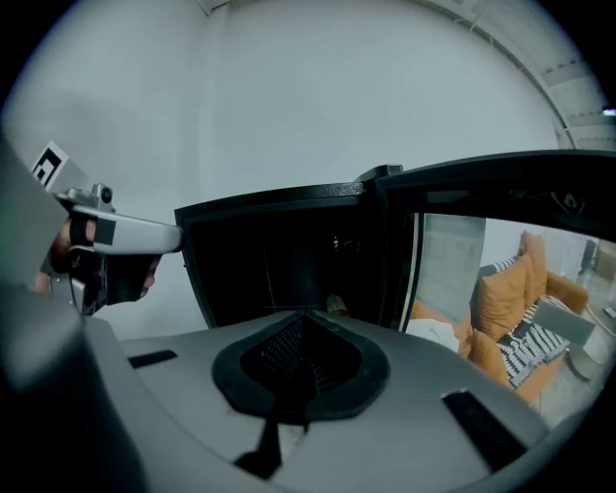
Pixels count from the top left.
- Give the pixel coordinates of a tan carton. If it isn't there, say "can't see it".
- can't see it
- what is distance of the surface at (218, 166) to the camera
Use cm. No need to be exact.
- 52 cm.
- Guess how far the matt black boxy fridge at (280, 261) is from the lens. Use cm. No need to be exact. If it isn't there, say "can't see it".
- 54 cm.
